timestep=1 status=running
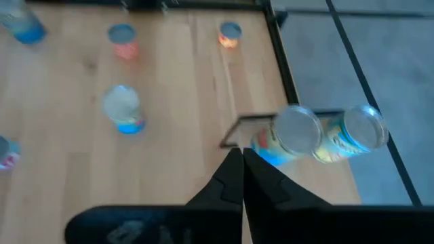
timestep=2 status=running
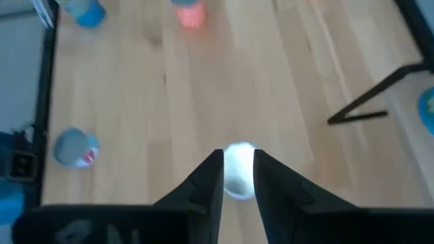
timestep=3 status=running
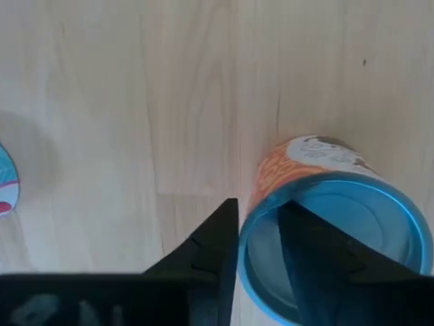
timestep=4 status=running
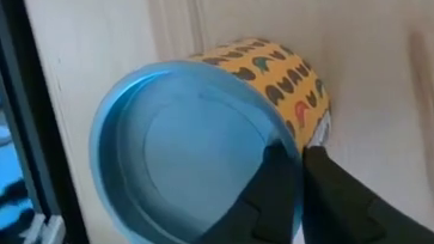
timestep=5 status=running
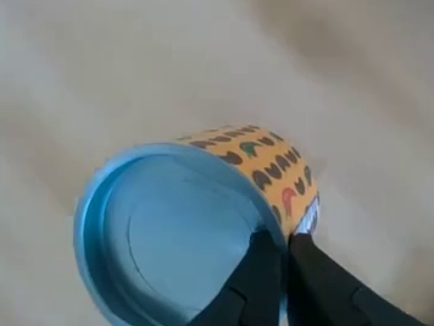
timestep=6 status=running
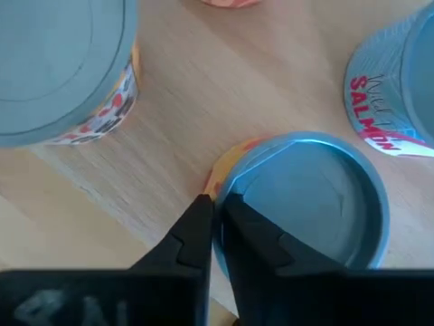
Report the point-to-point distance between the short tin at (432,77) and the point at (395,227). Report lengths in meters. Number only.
0.072
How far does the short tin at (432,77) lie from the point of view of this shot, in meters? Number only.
0.120
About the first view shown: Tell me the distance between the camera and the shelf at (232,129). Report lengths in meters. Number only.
0.394
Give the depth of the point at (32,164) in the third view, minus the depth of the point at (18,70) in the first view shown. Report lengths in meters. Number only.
-0.335
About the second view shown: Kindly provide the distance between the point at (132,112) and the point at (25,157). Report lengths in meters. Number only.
0.187
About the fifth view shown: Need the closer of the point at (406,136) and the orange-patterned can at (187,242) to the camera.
orange-patterned can at (187,242)
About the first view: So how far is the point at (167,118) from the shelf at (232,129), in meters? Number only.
0.193
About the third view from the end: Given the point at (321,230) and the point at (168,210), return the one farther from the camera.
point at (168,210)
